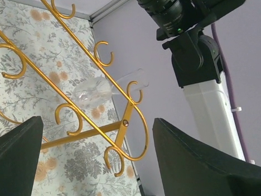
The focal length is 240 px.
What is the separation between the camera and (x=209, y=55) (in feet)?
1.127

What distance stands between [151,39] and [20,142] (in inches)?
31.67

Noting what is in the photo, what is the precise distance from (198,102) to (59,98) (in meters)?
0.426

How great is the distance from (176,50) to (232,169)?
285 millimetres

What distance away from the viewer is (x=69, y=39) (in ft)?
2.581

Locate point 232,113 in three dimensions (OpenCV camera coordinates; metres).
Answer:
(0.154, 0.023, 0.385)

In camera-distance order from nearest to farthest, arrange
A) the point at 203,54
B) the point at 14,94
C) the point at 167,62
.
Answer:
the point at 203,54 → the point at 14,94 → the point at 167,62

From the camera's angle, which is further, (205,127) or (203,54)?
(205,127)

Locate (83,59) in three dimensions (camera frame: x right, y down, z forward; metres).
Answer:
(-0.164, -0.131, 0.814)

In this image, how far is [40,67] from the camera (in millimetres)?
645

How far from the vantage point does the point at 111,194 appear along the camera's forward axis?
724 mm

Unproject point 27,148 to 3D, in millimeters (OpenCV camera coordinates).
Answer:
(-51, 25, 114)

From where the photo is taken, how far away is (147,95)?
2.921ft

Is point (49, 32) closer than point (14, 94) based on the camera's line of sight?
No

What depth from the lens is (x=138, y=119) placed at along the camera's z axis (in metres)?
0.912

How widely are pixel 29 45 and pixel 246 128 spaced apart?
664 mm

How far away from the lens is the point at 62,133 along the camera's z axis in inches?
25.30

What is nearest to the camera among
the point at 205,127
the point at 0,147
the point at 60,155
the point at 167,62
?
the point at 0,147

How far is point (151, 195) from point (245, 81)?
51.6 cm

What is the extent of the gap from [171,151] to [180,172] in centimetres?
1.5

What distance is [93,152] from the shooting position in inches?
28.19

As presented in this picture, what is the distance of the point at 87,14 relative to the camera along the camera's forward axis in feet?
3.077

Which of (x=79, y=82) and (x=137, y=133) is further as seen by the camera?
(x=137, y=133)
